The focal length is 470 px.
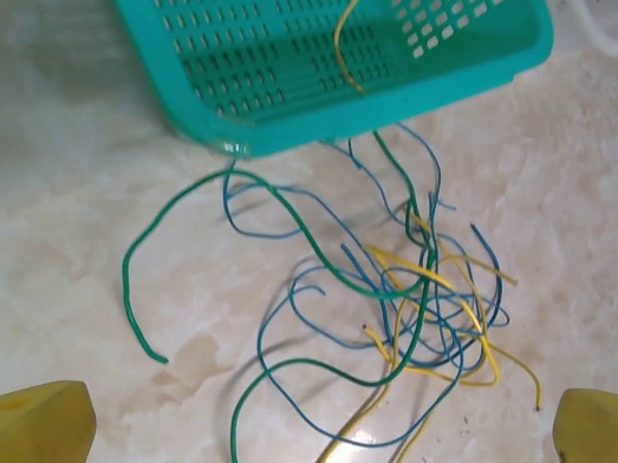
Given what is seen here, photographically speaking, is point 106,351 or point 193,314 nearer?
point 106,351

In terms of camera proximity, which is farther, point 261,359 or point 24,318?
point 261,359

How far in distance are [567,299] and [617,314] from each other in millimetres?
78

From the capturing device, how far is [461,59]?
12.90 inches

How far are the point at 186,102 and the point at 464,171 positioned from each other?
0.275m

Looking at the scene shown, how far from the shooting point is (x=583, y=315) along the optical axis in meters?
0.422

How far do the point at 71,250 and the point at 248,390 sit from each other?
0.401 feet

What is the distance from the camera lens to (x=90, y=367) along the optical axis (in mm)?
235

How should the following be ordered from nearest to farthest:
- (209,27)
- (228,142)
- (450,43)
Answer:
(228,142), (209,27), (450,43)

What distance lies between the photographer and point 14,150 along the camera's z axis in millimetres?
238

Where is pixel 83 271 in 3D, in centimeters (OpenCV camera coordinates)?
(-11.7, 2.1, 24.2)

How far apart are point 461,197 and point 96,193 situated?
270 millimetres

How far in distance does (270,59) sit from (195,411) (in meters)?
0.224

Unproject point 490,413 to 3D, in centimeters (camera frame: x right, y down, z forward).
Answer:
(14.0, 14.0, 34.9)

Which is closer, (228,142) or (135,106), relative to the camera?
(228,142)

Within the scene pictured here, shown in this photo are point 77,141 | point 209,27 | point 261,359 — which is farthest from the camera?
point 209,27

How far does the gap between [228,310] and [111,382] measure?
0.234 ft

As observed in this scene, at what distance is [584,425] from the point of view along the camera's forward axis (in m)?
0.083

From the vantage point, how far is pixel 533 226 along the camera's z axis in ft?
1.352

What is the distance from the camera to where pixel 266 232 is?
29.3 centimetres

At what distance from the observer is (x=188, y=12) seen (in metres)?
0.291

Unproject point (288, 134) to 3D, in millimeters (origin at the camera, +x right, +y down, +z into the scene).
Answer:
(-8, -40, 191)

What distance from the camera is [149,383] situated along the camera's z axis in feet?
0.806
